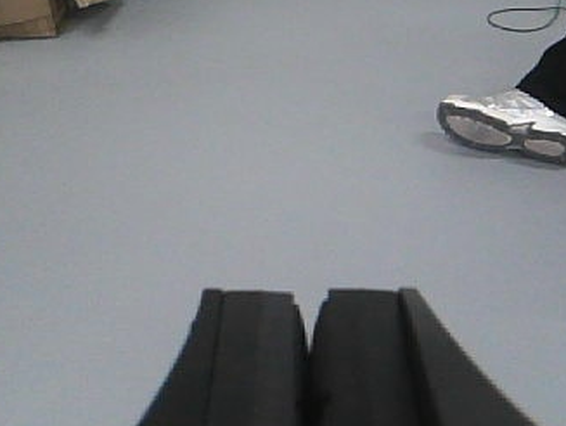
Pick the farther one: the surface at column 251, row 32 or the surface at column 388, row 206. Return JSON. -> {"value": "surface at column 251, row 32"}
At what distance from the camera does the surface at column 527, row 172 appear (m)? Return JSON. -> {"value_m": 1.75}
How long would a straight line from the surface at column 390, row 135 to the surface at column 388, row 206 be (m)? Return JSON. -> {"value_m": 0.26}
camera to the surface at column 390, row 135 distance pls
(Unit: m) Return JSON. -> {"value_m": 1.85}
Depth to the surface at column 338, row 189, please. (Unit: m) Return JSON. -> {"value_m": 1.70}
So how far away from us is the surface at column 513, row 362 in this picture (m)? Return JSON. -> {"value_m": 1.34}
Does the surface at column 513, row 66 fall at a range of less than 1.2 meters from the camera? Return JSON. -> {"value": false}
